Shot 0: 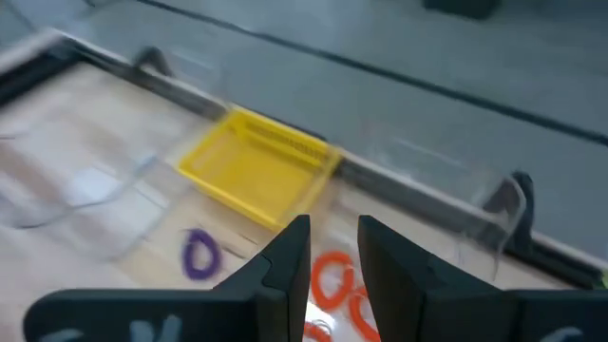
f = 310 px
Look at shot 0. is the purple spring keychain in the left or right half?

Left

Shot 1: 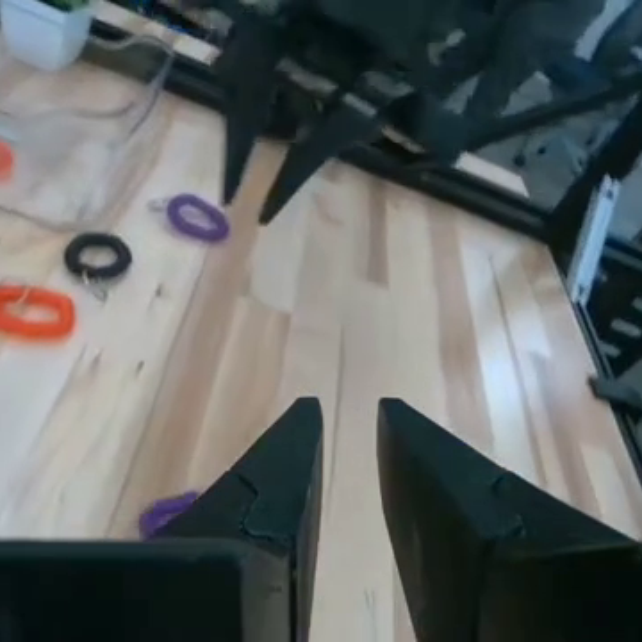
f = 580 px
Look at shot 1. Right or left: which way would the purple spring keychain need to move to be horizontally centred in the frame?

Right

